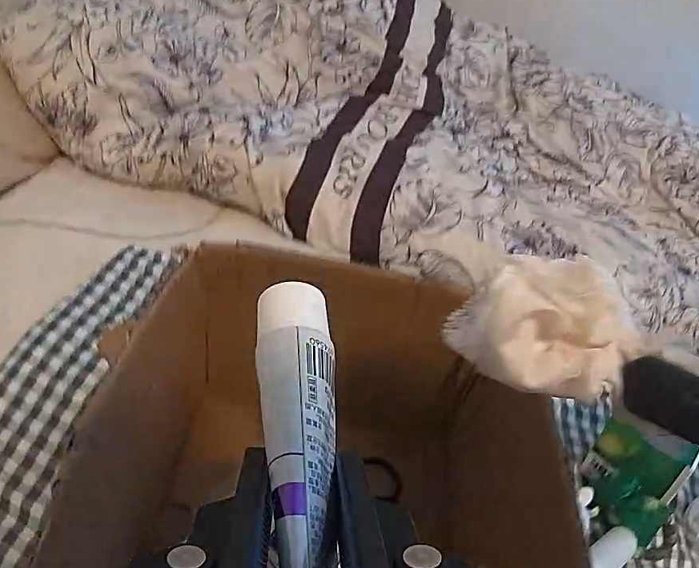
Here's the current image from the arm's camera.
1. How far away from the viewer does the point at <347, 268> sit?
Somewhere near 30.9 cm.
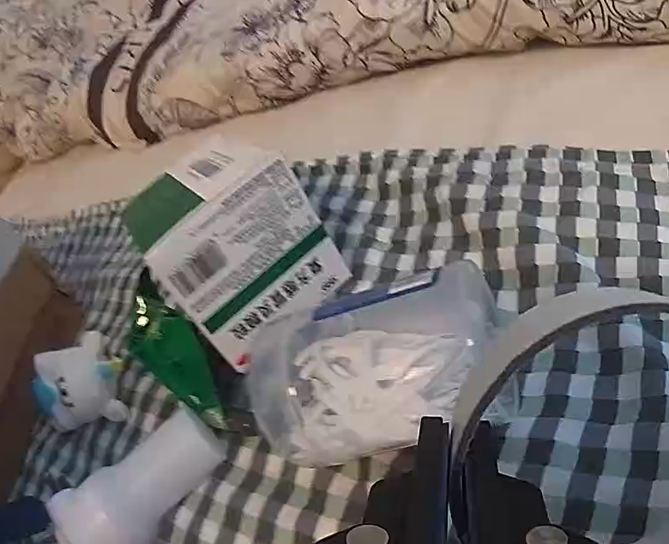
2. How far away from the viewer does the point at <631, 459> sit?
Somewhere near 14.8 cm.
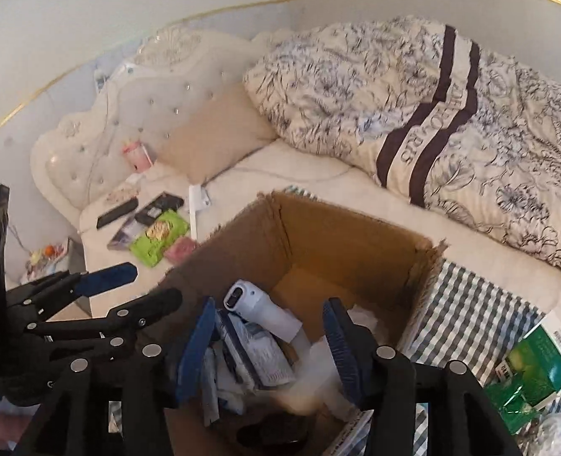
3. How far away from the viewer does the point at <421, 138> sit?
Somewhere near 47.9 cm.
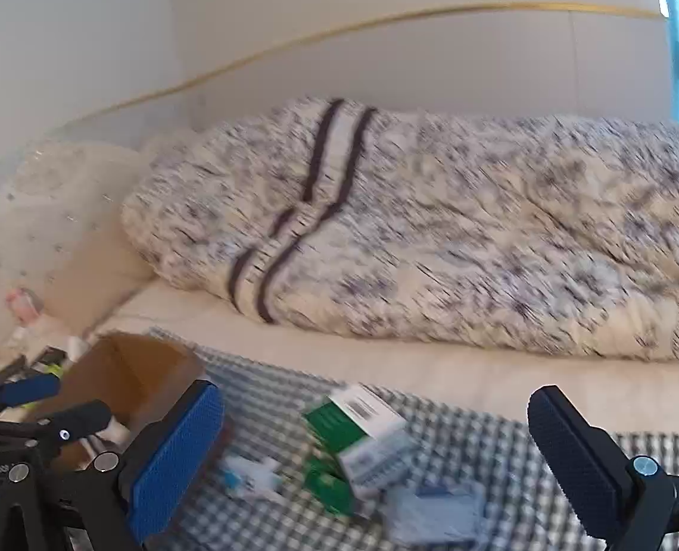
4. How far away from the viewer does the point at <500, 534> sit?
Somewhere near 26.4 cm.
